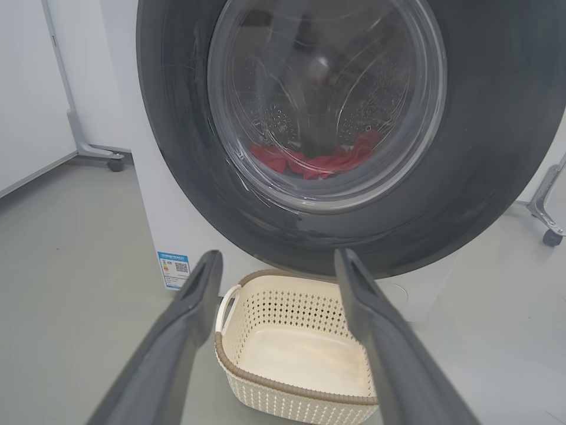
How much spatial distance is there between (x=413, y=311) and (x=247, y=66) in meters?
0.56

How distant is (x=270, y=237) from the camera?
1.543 ft

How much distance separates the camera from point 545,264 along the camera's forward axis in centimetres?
87.8

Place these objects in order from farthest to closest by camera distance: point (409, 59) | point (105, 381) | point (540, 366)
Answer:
1. point (540, 366)
2. point (105, 381)
3. point (409, 59)

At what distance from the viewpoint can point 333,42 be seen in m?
0.40

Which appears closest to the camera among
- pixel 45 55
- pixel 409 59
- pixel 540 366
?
pixel 409 59

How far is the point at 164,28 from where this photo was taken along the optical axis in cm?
36.0

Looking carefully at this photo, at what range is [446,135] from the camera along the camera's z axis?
376mm

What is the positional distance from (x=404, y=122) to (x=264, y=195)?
0.24m

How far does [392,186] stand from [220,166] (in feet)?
0.88

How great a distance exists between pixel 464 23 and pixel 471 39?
2.0cm

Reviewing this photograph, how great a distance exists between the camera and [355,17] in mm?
369

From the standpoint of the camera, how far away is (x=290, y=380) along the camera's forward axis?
1.635 feet

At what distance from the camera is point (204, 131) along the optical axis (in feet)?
1.47

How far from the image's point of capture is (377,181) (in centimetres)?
44.4

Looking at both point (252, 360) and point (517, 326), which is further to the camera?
point (517, 326)

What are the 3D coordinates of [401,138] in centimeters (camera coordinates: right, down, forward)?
(17.2, -10.7, 42.3)

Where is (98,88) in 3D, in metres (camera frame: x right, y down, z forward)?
(-0.631, -0.425, 0.967)

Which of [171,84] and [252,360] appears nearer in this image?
[171,84]

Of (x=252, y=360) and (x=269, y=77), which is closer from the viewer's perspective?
(x=269, y=77)

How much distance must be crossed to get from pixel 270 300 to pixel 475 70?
487 millimetres

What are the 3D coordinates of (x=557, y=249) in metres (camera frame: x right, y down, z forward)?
(0.924, 0.124, 0.953)

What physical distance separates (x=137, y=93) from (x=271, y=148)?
221 mm
